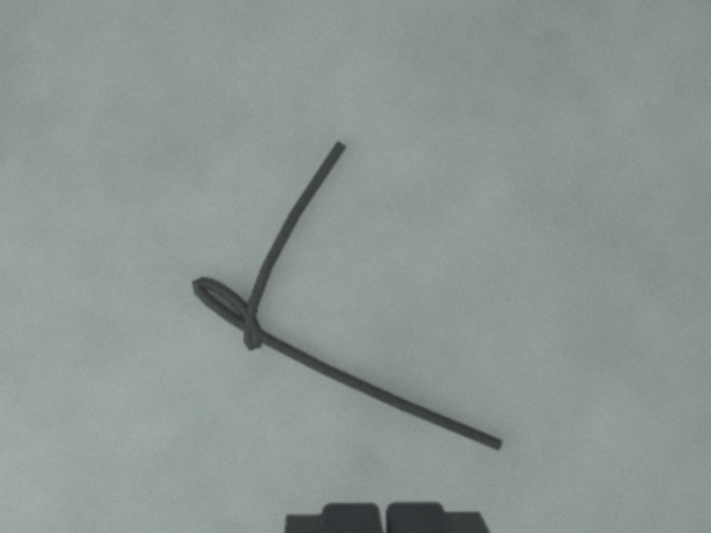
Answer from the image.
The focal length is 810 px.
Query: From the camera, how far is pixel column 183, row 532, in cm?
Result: 38.0 cm
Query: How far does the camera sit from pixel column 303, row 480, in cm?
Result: 38.2 cm
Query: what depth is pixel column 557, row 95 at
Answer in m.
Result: 0.386 m
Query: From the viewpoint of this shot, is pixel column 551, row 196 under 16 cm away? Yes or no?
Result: No
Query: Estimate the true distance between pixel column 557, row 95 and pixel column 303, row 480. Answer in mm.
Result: 219 mm
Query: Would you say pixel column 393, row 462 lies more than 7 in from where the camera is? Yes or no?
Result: Yes
